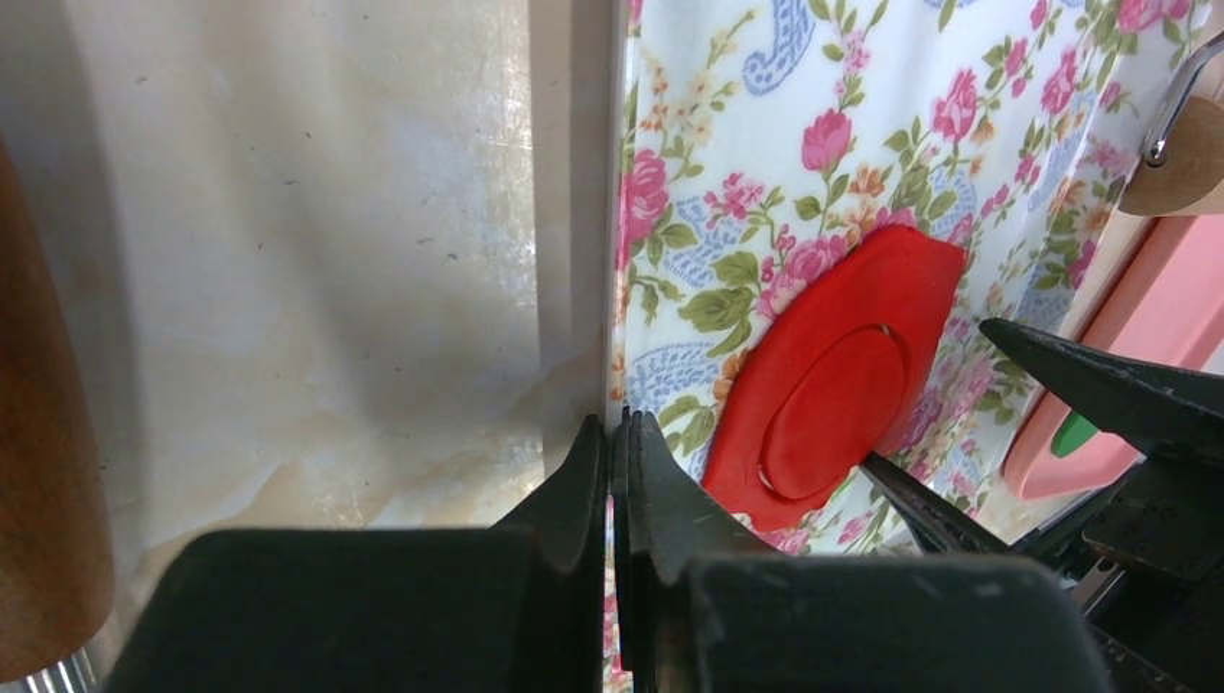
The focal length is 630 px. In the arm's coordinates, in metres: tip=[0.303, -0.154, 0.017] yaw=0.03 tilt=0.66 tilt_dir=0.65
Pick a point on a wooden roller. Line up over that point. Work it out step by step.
Wooden roller: pixel (57, 571)
Where the gripper would land: (611, 416)
Gap right in the picture ≈ -0.097 m
Gap up in the picture ≈ 0.023 m, ignoring height (the point only appears below the landing spot because of the viewpoint)
Picture right, in the arm's axes = (cos(yaw), sin(yaw)) = (cos(0.03), sin(0.03)) = (1.000, 0.030)
Picture up, in the arm's axes = (-sin(yaw), cos(yaw)) = (-0.030, 1.000)
Move = gap right · picture right + gap up · picture up = -0.097 · (1.000, 0.030) + 0.023 · (-0.030, 1.000) = (-0.098, 0.020) m
Target = tip + move = (0.303, -0.154) + (-0.098, 0.020) = (0.205, -0.134) m
Length of the move = √((-0.098)² + 0.020²) = 0.100 m
Lined up before moving (within 0.02 m)? 0.100 ≥ 0.02, so no
